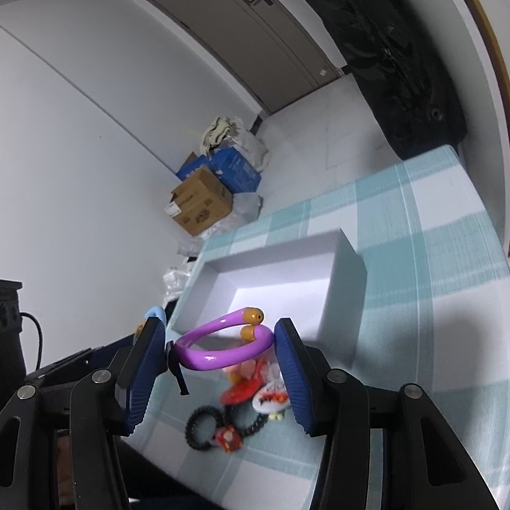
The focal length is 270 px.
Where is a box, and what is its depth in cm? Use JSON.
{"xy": [200, 200], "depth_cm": 122.5}
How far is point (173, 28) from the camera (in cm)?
178.3
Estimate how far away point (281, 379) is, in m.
0.213
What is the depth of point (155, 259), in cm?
127.4
